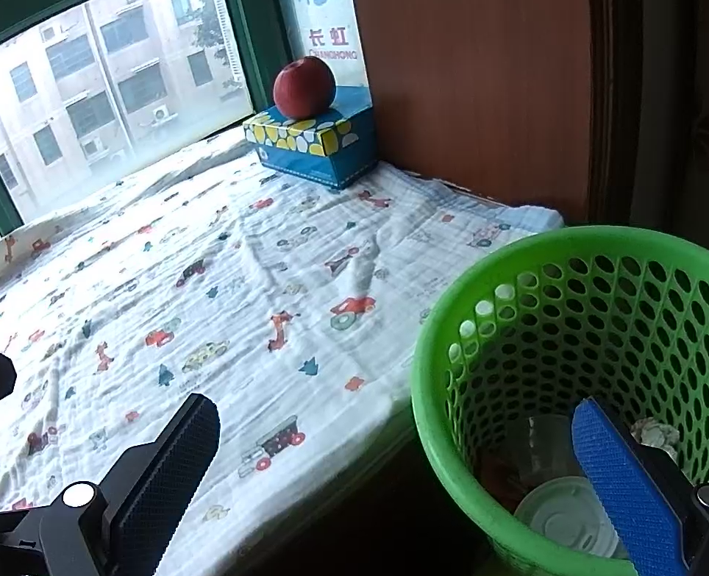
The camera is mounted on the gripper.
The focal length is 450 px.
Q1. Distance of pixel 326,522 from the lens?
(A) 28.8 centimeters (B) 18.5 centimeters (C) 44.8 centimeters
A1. A

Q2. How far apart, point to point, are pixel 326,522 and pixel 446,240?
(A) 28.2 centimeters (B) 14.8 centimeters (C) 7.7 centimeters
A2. A

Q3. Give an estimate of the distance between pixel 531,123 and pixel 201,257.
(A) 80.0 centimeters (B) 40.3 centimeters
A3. B

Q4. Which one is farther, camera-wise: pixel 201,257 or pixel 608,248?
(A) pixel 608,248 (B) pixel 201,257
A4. B

